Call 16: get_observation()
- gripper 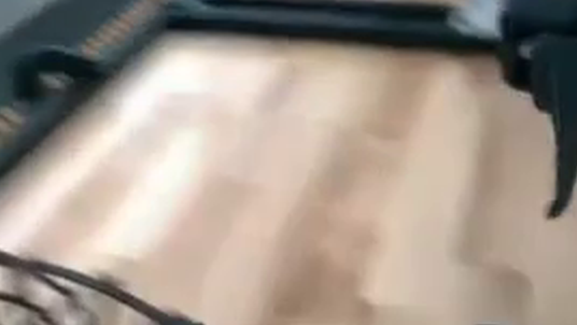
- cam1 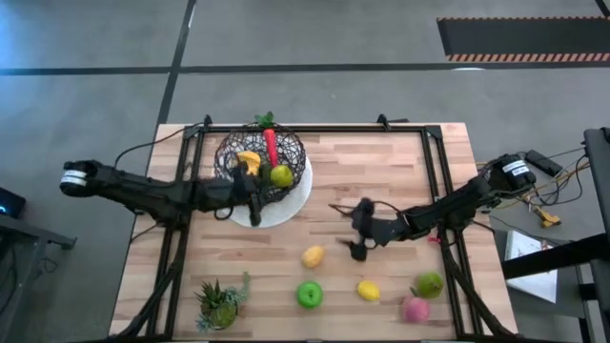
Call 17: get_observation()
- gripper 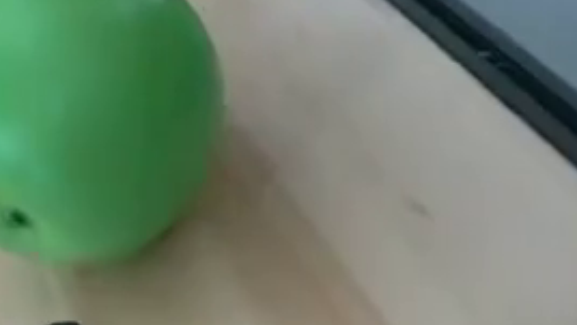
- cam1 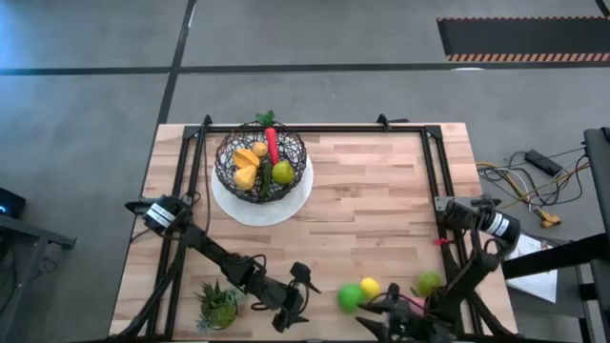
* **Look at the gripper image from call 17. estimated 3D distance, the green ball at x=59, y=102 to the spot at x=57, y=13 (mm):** 20
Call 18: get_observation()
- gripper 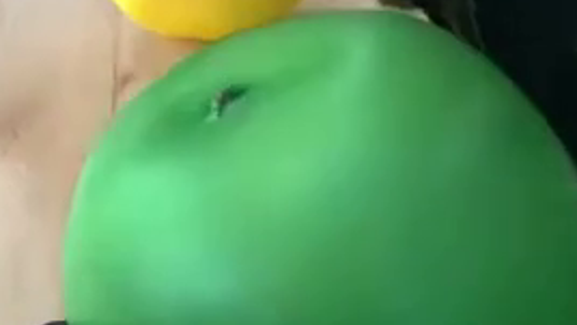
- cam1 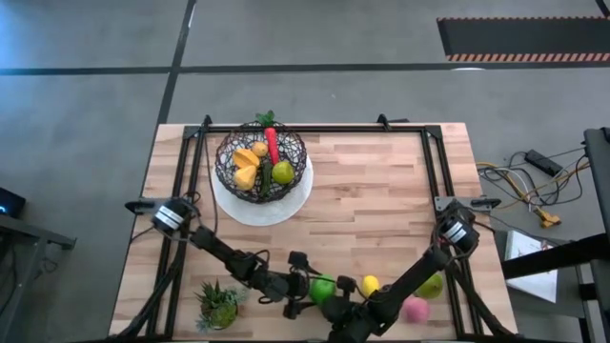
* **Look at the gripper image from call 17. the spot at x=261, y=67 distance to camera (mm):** 260
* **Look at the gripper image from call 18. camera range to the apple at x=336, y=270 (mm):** 75
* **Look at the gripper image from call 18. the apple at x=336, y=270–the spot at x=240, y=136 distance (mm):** 20
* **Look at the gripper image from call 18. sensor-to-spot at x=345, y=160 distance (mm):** 78
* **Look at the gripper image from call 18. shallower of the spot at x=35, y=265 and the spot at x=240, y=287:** spot at x=240, y=287
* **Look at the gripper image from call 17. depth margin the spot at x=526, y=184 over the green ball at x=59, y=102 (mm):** 45
